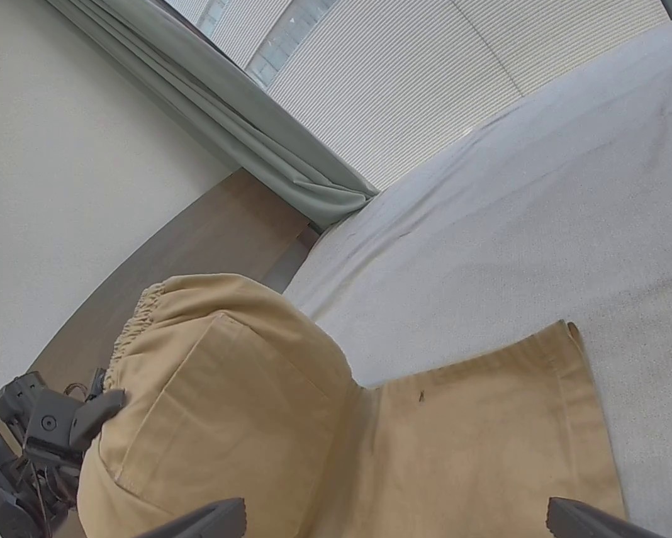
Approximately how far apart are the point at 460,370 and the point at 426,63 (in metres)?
1.187

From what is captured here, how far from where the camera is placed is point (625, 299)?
0.167 meters

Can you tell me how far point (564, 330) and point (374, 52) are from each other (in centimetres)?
124.9

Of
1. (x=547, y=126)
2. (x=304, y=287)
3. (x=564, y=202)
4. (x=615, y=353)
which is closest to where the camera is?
(x=615, y=353)

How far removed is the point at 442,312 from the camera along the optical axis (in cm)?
33.6

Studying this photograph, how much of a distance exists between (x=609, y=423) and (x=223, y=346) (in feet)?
0.764

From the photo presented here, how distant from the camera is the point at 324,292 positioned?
751 mm

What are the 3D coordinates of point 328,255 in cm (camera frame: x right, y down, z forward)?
(-2.6, -4.4, 105.3)

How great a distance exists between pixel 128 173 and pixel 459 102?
4.073 feet

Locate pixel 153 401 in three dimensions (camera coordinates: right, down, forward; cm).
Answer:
(-10.6, 6.9, 16.5)

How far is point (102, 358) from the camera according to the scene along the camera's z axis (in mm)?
834

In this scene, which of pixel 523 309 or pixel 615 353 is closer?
pixel 615 353

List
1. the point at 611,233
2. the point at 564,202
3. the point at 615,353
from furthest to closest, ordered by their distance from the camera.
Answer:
the point at 564,202, the point at 611,233, the point at 615,353

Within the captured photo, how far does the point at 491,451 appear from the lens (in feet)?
0.553

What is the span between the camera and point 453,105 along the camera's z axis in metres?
1.114

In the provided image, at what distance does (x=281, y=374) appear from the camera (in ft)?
0.732

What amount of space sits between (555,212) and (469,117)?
3.227 ft

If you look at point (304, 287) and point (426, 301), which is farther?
point (304, 287)

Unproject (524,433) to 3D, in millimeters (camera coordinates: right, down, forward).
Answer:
(114, 97, 160)

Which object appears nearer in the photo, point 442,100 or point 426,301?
point 426,301

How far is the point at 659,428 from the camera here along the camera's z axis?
9.7cm

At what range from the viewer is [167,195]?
1235 mm

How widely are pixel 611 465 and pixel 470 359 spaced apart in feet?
0.426
